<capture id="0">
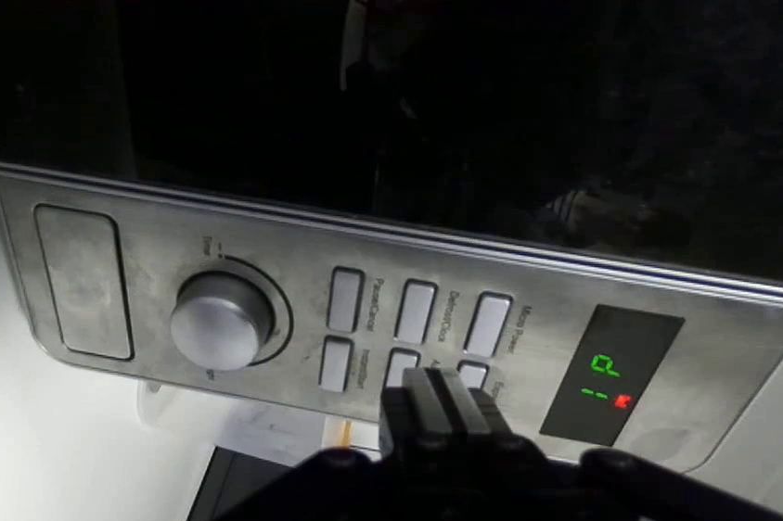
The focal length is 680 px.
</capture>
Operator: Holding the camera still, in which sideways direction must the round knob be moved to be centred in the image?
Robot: right
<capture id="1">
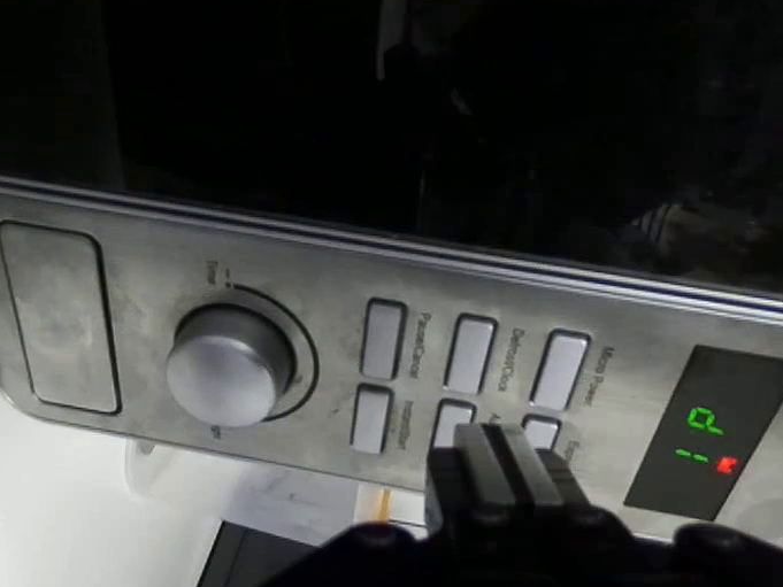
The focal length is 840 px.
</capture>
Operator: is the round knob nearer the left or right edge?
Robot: left
